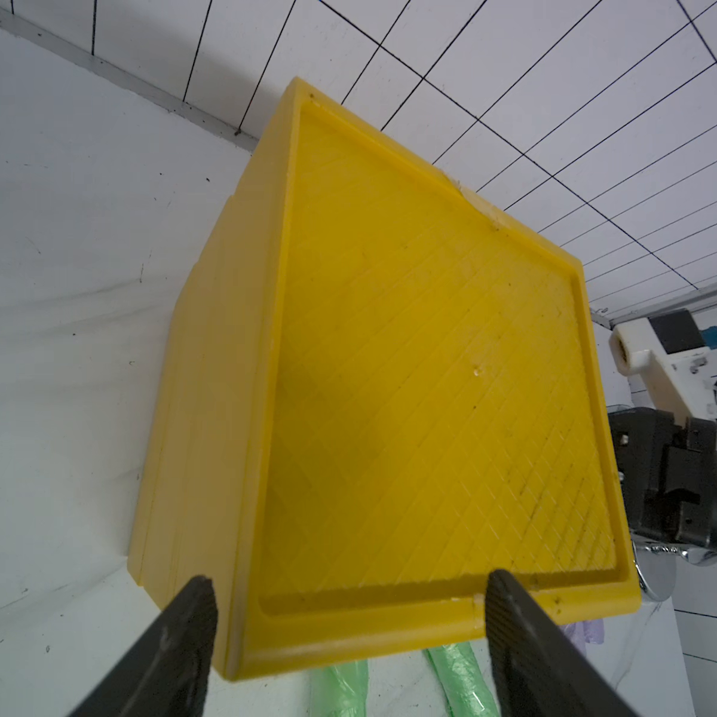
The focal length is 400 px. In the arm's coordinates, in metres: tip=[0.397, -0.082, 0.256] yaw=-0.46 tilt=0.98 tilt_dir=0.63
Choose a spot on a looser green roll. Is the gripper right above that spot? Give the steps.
Looser green roll: at (339, 685)
Where the gripper would land: (301, 578)
Error right in the picture ≈ 0.139 m
Error up in the picture ≈ -0.091 m
Picture right, in the arm's axes = (cos(yaw), sin(yaw)) = (cos(-0.46), sin(-0.46)) = (0.896, -0.444)
Picture up, in the arm's axes = (-sin(yaw), cos(yaw)) = (0.444, 0.896)
Move = error right * picture right + error up * picture up = 0.139 * (0.896, -0.444) + (-0.091) * (0.444, 0.896) = (0.084, -0.143) m
Goal = tip + move = (0.397, -0.082) + (0.084, -0.143) = (0.481, -0.225) m
Distance to move = sqrt(0.084^2 + (-0.143)^2) = 0.166 m
Lined up (within 0.02 m)? 0.166 >= 0.02, so no
